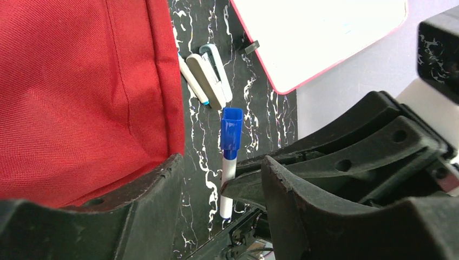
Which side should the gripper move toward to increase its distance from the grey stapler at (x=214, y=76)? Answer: right
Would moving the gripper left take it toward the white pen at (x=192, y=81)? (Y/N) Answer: Y.
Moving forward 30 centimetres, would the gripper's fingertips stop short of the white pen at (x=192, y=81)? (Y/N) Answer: N.
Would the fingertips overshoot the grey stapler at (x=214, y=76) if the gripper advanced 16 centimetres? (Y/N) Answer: N.
